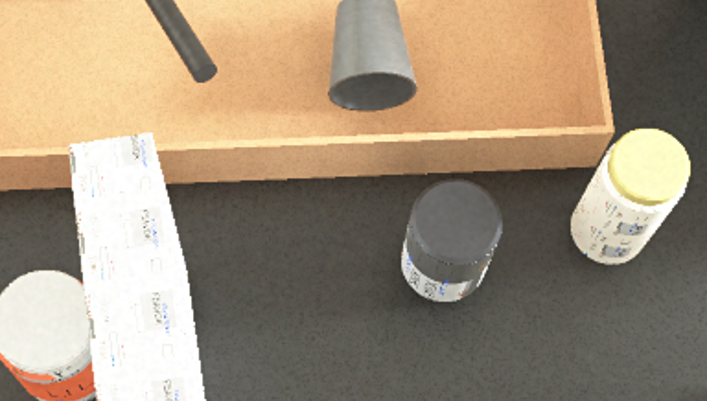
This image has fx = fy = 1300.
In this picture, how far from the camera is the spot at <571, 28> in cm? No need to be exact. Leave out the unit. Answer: 123
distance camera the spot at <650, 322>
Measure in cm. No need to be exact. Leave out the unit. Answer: 114
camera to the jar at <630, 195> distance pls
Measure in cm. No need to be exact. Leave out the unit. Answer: 102
